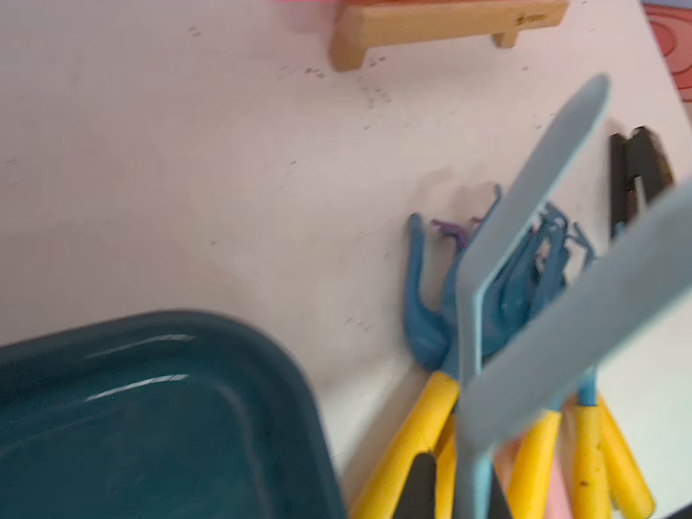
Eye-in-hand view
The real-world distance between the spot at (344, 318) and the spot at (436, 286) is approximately 64 millimetres.
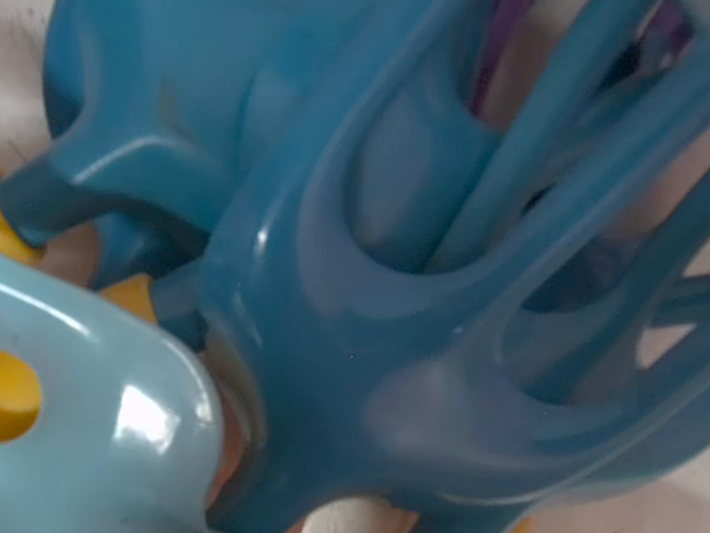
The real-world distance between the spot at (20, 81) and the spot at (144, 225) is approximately 46 millimetres.
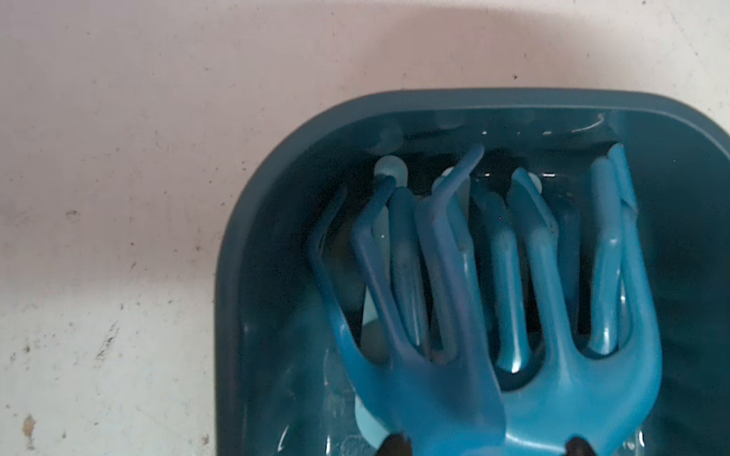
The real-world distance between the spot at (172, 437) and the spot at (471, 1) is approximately 194 millimetres.
